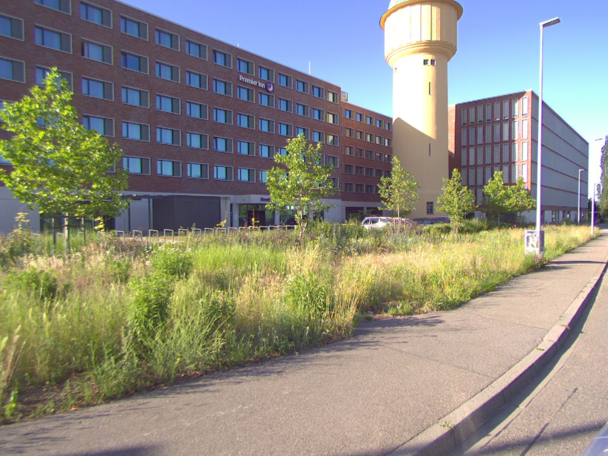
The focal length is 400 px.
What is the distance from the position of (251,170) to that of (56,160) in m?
36.5

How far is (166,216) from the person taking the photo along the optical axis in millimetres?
31826

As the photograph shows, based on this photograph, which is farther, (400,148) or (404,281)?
(400,148)

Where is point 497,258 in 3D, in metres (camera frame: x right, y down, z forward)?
(6.29, 0.95, 13.07)

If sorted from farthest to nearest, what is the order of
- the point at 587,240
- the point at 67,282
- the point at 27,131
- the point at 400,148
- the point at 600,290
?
the point at 400,148 → the point at 587,240 → the point at 27,131 → the point at 600,290 → the point at 67,282

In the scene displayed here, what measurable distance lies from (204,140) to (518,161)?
5009cm

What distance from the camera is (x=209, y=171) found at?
4209 centimetres

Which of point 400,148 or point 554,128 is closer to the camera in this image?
point 400,148

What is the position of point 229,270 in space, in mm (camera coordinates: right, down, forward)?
(-1457, 798, 7775)

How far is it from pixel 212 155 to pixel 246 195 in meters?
5.50

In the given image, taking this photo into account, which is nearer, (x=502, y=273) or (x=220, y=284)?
(x=220, y=284)

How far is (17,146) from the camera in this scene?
9.85 m

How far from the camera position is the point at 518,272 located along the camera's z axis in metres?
11.6

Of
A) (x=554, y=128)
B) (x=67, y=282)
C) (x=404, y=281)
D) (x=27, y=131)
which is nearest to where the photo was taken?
(x=67, y=282)

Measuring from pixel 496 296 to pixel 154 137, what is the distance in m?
35.8

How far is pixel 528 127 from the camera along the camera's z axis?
63215 millimetres

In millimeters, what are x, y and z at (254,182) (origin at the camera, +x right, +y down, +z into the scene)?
(-5865, -5172, 46672)

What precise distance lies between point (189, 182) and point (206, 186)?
7.04 ft

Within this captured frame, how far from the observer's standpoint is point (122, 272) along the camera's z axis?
22.3 feet

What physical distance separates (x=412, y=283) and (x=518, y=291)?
2294 mm

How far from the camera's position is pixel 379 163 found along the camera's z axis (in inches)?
2940

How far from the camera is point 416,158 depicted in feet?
197

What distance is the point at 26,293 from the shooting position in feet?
13.6
